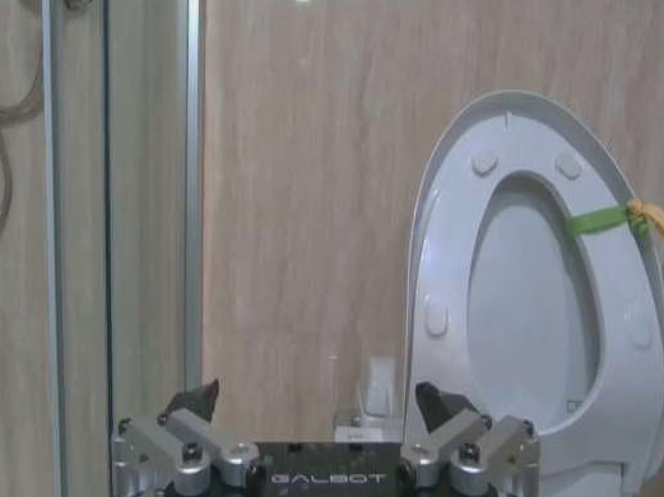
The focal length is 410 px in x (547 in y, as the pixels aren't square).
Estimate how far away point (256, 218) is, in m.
0.965
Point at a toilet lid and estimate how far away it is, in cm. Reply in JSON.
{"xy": [534, 320], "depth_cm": 67.8}
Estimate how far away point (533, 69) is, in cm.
91.3
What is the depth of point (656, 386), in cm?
59.4
